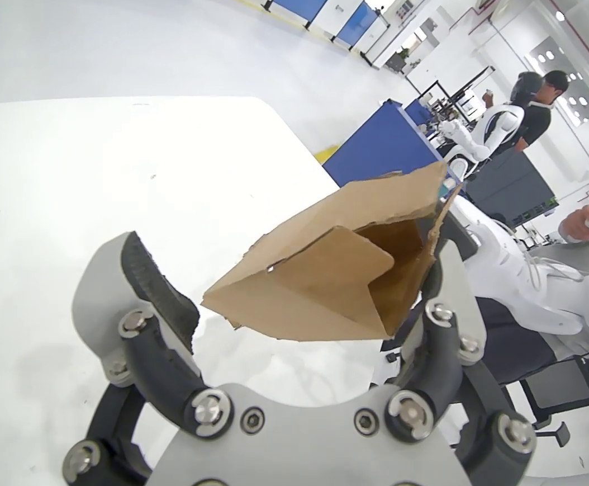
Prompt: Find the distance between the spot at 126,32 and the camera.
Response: About 150.6 cm from the camera.

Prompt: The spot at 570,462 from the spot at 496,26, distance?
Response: The distance is about 749.1 cm.

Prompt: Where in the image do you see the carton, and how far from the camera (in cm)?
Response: 318,279, 11.6 cm

